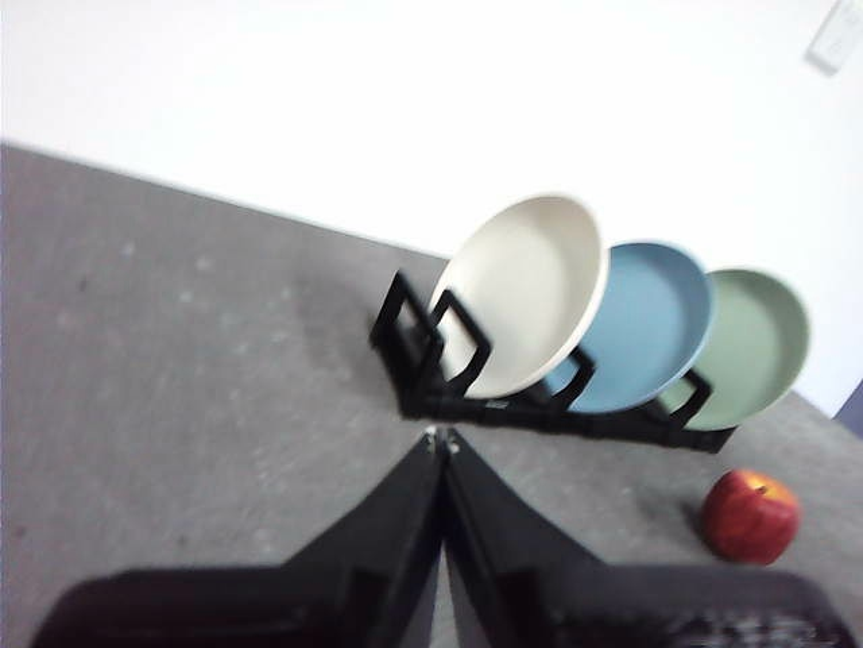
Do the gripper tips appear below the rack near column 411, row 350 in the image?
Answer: Yes.
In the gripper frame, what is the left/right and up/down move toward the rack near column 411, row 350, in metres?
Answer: Move 0.026m to the left and 0.134m down.
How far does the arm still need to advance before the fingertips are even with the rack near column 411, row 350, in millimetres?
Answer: 374mm ahead.
